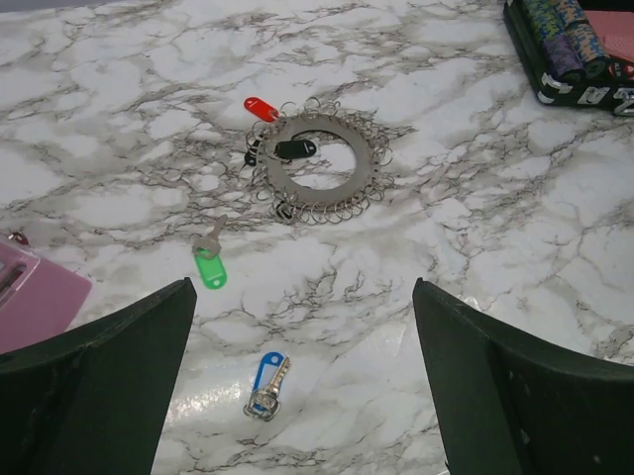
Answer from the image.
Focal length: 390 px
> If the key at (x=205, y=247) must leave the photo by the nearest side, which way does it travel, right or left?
left
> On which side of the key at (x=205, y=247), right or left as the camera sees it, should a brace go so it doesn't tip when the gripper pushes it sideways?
left
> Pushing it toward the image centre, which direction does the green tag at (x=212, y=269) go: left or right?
right
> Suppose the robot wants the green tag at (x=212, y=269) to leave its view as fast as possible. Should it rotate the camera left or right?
right
